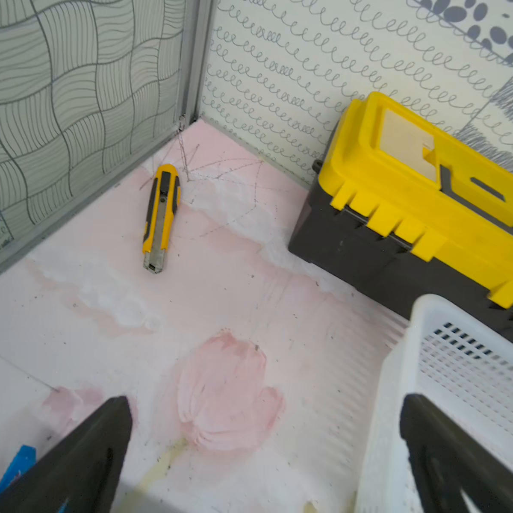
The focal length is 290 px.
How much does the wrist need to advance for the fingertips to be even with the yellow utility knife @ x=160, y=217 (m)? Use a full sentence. Depth-wise, along the approach, the yellow utility knife @ x=160, y=217 lies in front of the fingers by 0.282 m.
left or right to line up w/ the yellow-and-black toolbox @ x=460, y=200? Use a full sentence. With respect to the fingers, the yellow-and-black toolbox @ x=460, y=200 is located on the right.
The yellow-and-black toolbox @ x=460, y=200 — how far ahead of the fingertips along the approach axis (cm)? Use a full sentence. The axial distance from the jaws to the yellow-and-black toolbox @ x=460, y=200 is 22.0 cm.
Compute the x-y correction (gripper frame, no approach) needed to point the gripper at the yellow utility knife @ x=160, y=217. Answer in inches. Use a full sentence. To center the yellow utility knife @ x=160, y=217 on the tool axis, the gripper moves 5.3 in to the left and 1.6 in down.
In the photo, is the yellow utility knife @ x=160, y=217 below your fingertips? No.
